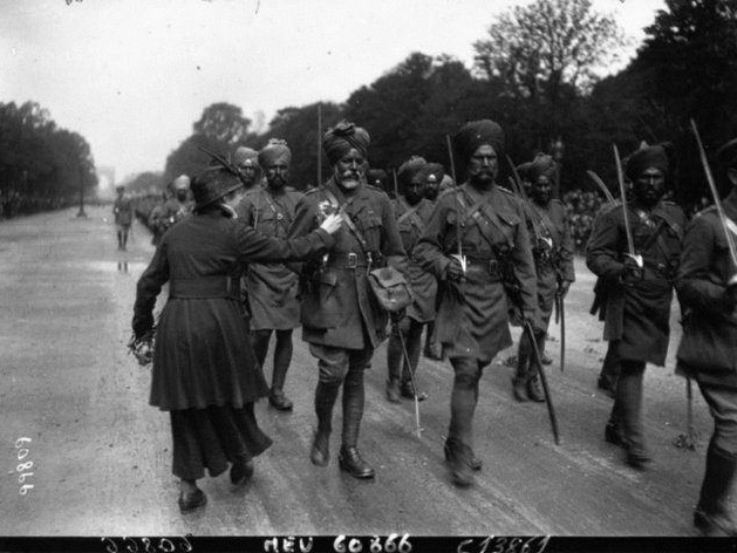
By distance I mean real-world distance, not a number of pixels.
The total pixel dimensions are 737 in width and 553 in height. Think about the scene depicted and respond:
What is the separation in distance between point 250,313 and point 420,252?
2117mm

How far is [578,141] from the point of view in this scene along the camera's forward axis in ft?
96.1

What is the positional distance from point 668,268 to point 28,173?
4144cm

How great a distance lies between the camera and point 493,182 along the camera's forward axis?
5683mm

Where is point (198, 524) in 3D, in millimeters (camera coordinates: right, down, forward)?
(-944, 1377, 4621)

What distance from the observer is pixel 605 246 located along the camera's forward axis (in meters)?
5.94

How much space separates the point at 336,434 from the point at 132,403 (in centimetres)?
193

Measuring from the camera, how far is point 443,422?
6821mm

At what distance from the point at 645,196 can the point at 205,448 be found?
345 cm

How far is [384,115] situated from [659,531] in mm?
32880

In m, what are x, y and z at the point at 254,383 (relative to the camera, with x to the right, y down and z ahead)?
(-0.68, 0.64, 4.97)

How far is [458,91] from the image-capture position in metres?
35.7

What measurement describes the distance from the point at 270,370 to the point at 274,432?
2.32 m

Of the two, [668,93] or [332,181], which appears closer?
[332,181]

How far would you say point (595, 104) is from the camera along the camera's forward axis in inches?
1182

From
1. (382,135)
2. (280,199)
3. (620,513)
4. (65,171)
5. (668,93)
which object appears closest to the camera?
(620,513)

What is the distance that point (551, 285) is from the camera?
7917 millimetres

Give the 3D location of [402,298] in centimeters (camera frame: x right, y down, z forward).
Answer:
(22, 14, 540)

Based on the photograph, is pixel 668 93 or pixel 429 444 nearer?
pixel 429 444

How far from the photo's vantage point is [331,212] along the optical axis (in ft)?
17.8

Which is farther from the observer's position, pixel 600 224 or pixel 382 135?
pixel 382 135

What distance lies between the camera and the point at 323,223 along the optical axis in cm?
515

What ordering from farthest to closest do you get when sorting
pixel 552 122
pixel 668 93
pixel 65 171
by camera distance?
pixel 65 171, pixel 552 122, pixel 668 93
